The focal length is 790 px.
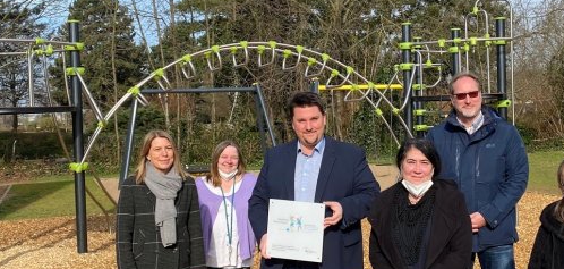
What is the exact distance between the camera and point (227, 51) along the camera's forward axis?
2213 centimetres

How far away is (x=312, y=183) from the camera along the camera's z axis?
136 inches

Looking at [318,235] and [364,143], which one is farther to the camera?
[364,143]

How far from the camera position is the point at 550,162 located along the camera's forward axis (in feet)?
64.5

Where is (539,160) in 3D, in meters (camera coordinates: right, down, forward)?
(6.83, 0.69, 20.44)

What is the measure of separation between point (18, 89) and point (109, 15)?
6643mm

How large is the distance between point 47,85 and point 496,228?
22.1 ft

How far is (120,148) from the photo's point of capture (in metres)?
21.4

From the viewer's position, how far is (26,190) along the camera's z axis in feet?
58.8

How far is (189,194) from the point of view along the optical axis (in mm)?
4057

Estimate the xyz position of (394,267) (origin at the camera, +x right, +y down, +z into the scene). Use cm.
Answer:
(44, 52, 306)

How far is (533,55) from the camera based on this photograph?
1129 inches

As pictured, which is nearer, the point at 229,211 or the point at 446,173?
the point at 446,173

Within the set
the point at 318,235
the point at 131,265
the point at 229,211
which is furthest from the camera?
the point at 229,211

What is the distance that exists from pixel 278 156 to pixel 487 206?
3.35 ft

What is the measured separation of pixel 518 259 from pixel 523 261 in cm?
10

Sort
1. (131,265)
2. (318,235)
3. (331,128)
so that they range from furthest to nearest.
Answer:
(331,128) > (131,265) > (318,235)

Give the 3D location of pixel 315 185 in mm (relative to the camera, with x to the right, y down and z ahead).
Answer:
(147, 222, 3446)

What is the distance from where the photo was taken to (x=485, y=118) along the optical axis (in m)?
3.79

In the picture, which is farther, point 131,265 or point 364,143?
point 364,143

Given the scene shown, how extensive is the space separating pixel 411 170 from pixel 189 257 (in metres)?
1.41

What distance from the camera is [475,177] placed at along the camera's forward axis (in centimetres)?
374

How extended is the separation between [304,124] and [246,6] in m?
18.7
